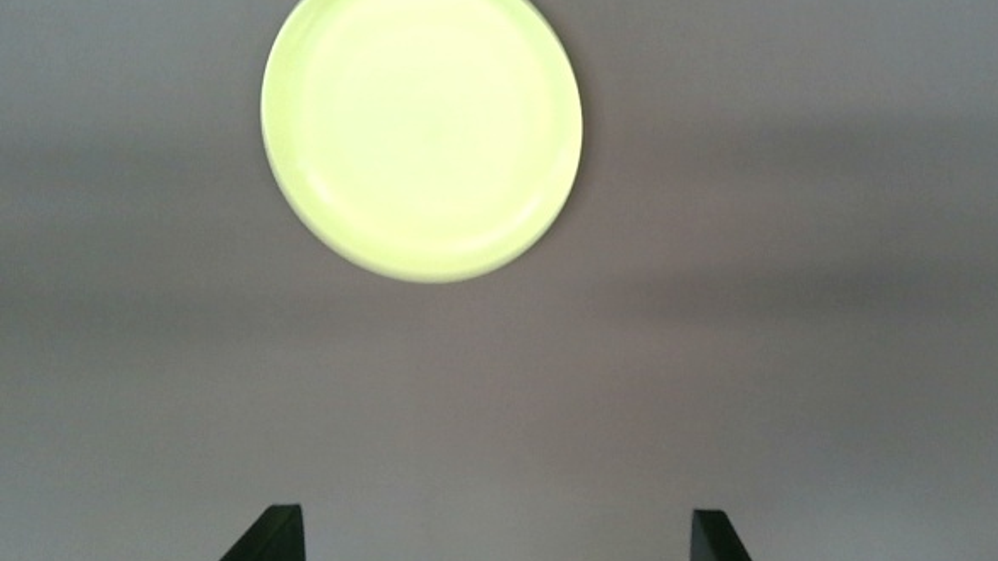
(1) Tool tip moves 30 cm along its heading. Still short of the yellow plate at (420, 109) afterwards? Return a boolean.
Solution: False
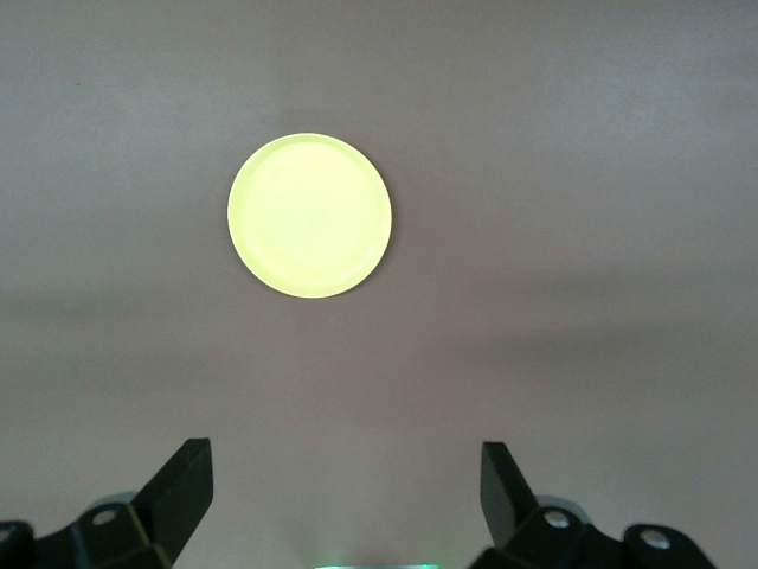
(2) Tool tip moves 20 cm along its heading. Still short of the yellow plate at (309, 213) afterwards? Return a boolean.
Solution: True
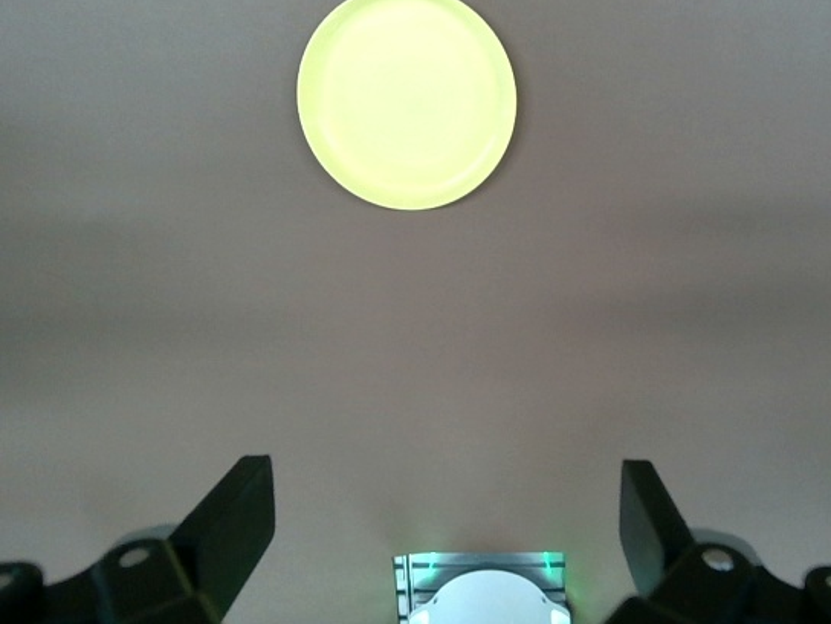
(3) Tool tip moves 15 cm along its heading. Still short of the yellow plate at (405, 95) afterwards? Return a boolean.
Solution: True
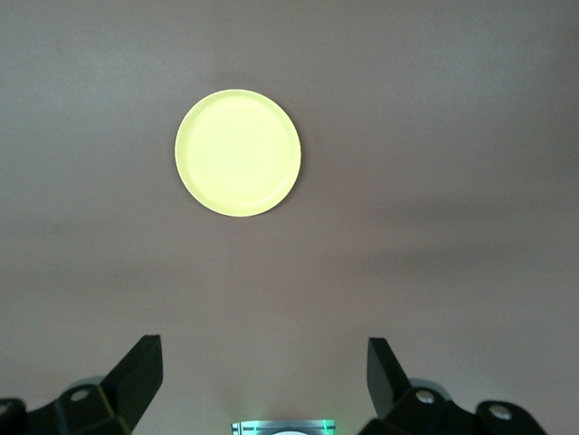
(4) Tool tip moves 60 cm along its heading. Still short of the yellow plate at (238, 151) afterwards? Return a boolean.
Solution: False
